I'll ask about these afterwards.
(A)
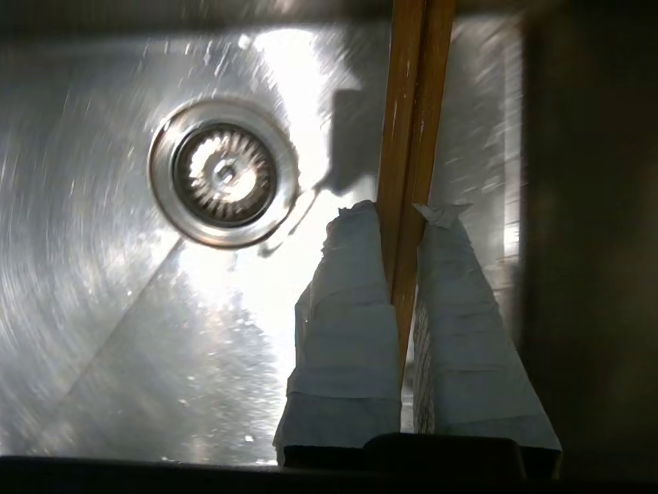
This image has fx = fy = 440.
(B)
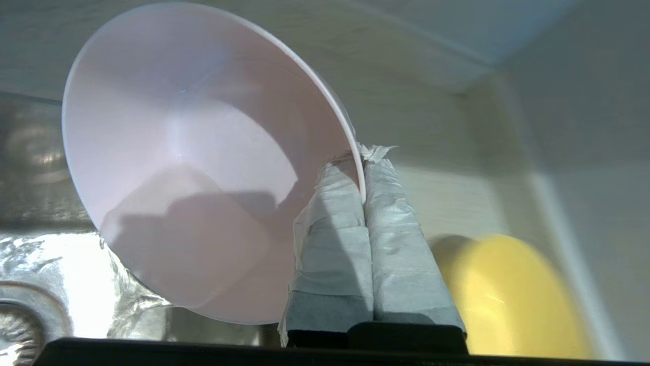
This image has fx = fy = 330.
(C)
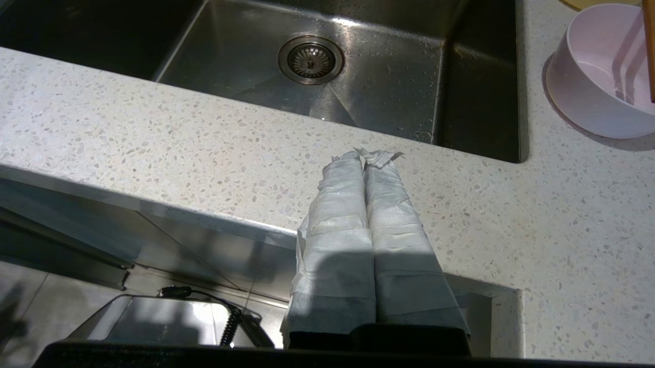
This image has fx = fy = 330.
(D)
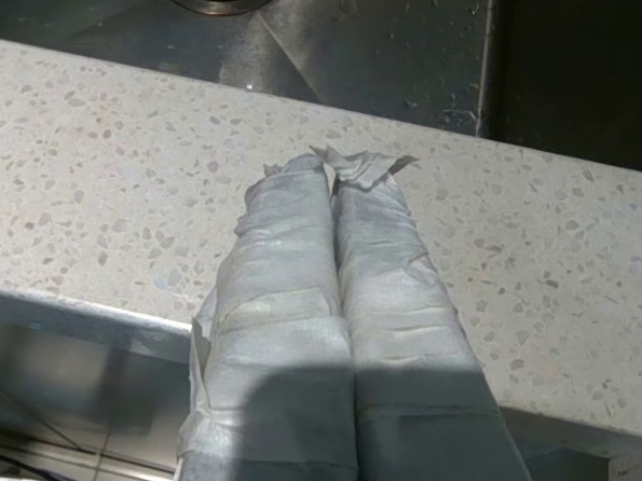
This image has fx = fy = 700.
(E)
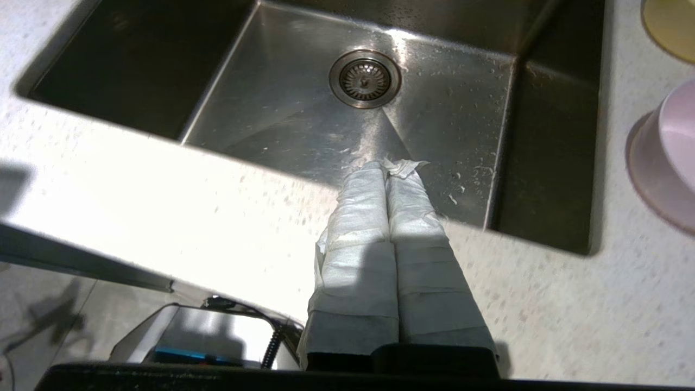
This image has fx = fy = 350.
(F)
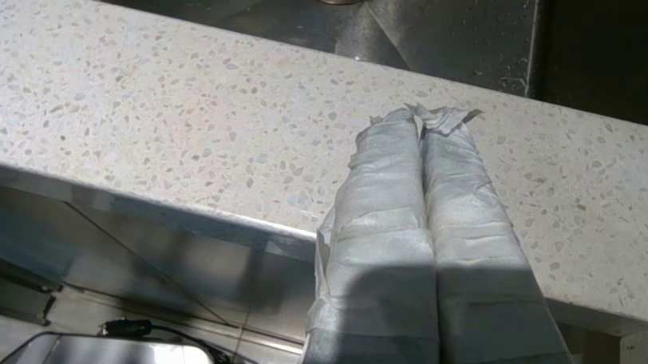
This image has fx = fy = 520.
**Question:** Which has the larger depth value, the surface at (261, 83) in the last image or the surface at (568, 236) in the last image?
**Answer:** the surface at (261, 83) in the last image

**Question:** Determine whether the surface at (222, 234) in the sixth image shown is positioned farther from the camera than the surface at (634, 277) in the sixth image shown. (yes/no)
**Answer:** yes

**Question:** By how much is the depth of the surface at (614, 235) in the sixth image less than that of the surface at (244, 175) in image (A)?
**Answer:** 13.6 cm

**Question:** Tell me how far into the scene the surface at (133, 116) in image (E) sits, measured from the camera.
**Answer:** about 44.1 cm

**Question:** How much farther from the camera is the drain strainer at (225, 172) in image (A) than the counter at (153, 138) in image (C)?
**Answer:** 10.9 cm

